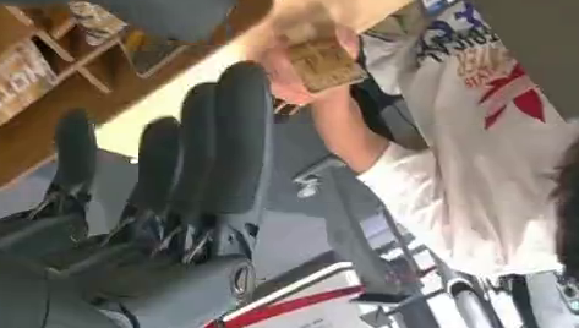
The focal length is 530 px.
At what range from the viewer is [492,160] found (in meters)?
0.812

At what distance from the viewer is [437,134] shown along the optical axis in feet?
2.839

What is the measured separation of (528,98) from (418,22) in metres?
0.242

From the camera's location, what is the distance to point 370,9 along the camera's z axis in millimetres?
582

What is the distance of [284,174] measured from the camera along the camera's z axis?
346.4cm

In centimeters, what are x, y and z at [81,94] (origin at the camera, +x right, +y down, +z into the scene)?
(-11.3, -3.8, 27.5)

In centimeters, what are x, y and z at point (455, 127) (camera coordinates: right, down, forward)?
(25.1, -5.5, 85.3)

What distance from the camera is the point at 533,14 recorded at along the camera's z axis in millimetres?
299

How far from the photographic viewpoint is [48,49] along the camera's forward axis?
0.820 ft

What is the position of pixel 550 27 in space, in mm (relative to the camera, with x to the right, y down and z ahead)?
(132, -70, 290)

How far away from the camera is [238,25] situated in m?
0.251

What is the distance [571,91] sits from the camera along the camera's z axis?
10.67 inches

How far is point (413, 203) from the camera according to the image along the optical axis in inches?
31.86
